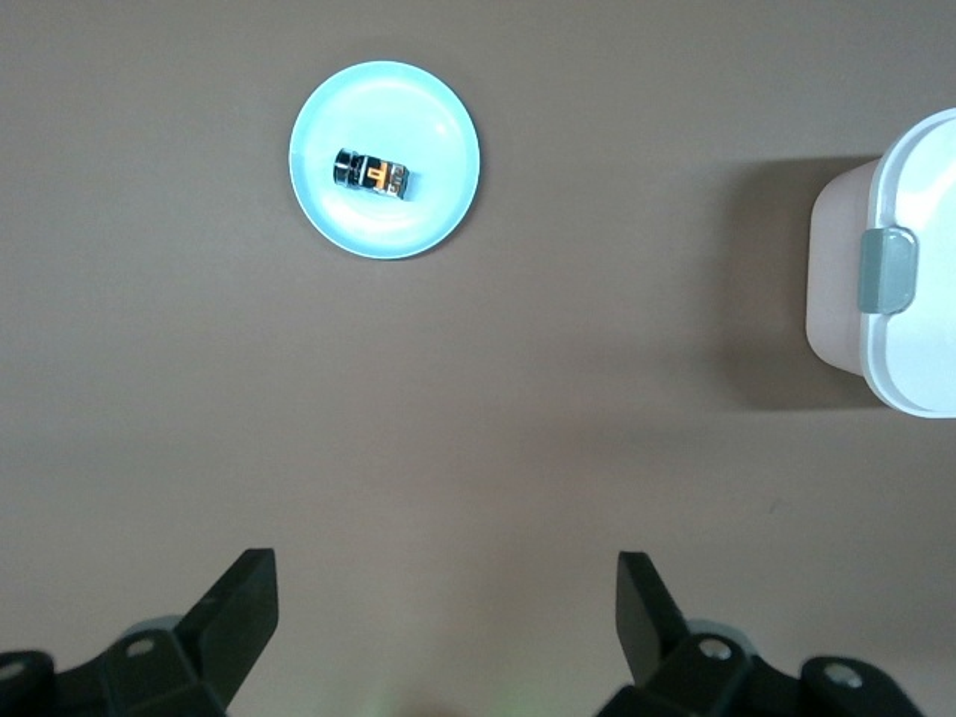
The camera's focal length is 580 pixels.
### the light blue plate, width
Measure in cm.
Looks like 18.7 cm.

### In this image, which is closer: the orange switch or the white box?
It looks like the white box is nearer.

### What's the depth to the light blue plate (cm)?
The depth is 58.0 cm.

